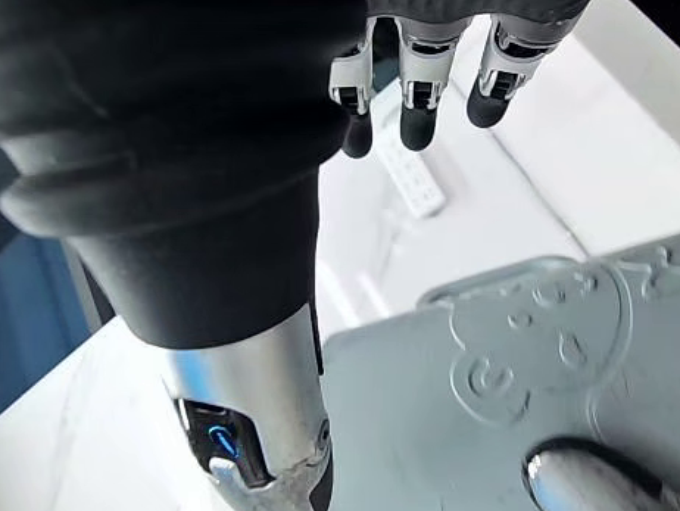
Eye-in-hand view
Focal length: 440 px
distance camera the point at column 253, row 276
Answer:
6.2 centimeters
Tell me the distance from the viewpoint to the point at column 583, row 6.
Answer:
10.4 centimeters
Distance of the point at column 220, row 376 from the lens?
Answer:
6.6 centimeters
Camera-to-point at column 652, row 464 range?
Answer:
14.8 centimeters
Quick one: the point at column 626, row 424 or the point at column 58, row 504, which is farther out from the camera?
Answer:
the point at column 58, row 504
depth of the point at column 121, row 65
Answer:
4.8 centimeters
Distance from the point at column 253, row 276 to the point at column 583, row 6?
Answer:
10.1 centimeters
